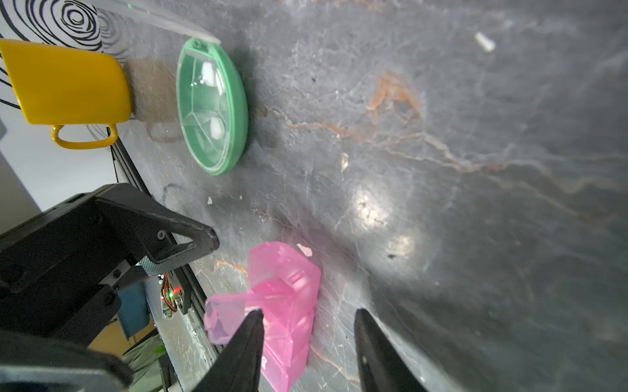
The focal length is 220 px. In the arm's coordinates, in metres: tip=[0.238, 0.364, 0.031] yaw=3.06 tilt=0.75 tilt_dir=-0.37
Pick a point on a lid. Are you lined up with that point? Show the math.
Lid: pixel (210, 89)
Going straight down, the gripper lands at: (339, 292)
Gap right in the picture ≈ -0.093 m
Gap up in the picture ≈ 0.097 m
Picture right, in the arm's axes = (cos(yaw), sin(yaw)) = (cos(3.06), sin(3.06)) = (-0.997, 0.082)
Picture up, in the arm's axes = (-sin(yaw), cos(yaw)) = (-0.082, -0.997)
Move = gap right × picture right + gap up × picture up = -0.093 × (-0.997, 0.082) + 0.097 × (-0.082, -0.997) = (0.085, -0.104) m
Goal = tip + move = (0.238, 0.364) + (0.085, -0.104) = (0.323, 0.260) m
Length of the move = √(0.085² + (-0.104)²) = 0.134 m
Lined up (within 0.02 m)? 0.134 ≥ 0.02, so no
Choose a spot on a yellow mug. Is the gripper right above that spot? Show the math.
Yellow mug: pixel (70, 86)
Going straight down, the gripper lands at: (339, 292)
Gap right in the picture ≈ -0.326 m
Gap up in the picture ≈ 0.118 m
Picture right, in the arm's axes = (cos(yaw), sin(yaw)) = (cos(3.06), sin(3.06)) = (-0.997, 0.082)
Picture up, in the arm's axes = (-sin(yaw), cos(yaw)) = (-0.082, -0.997)
Move = gap right × picture right + gap up × picture up = -0.326 × (-0.997, 0.082) + 0.118 × (-0.082, -0.997) = (0.315, -0.144) m
Goal = tip + move = (0.238, 0.364) + (0.315, -0.144) = (0.553, 0.220) m
Length of the move = √(0.315² + (-0.144)²) = 0.346 m
Lined up (within 0.02 m)? 0.346 ≥ 0.02, so no
